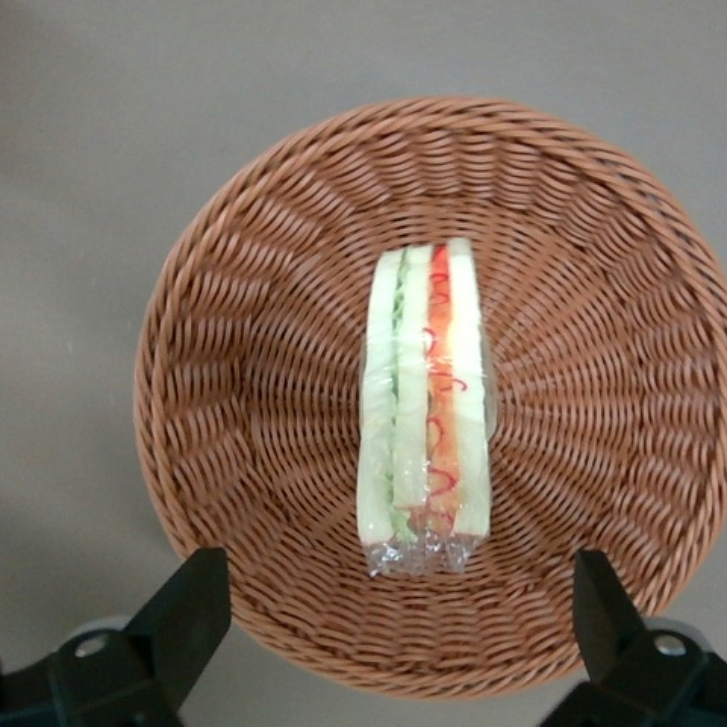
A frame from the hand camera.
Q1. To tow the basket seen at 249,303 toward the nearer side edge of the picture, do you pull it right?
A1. no

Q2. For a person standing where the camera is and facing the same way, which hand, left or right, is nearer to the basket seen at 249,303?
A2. left

